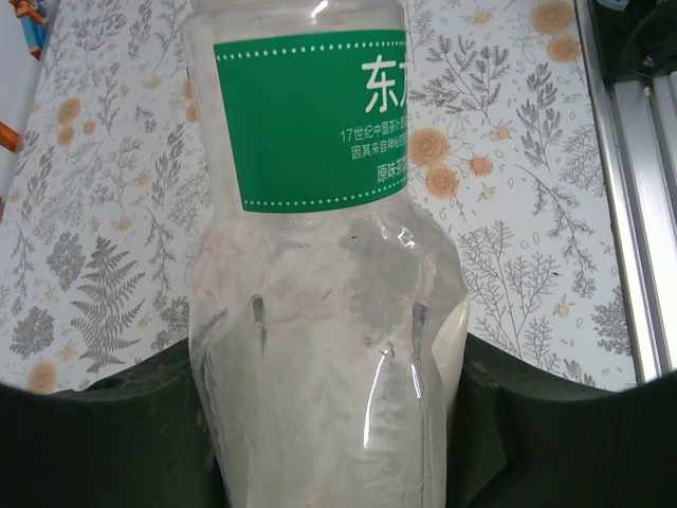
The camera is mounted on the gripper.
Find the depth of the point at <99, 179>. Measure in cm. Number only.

51.7

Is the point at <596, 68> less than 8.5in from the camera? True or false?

False

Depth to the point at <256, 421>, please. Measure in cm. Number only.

7.9

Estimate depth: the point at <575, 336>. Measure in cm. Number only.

32.7

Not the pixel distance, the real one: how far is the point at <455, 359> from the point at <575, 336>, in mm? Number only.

300

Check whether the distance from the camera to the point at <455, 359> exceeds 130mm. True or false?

False

